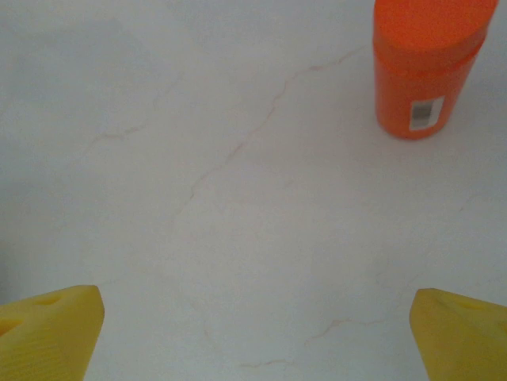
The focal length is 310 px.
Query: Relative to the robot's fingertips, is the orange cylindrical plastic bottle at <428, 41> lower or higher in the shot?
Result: higher
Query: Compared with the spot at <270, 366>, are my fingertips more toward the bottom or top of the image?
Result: top
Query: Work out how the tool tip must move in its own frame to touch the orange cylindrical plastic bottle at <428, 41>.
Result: right: 77 millimeters, up: 70 millimeters, forward: 84 millimeters
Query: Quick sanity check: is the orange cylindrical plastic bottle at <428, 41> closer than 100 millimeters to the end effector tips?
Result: no
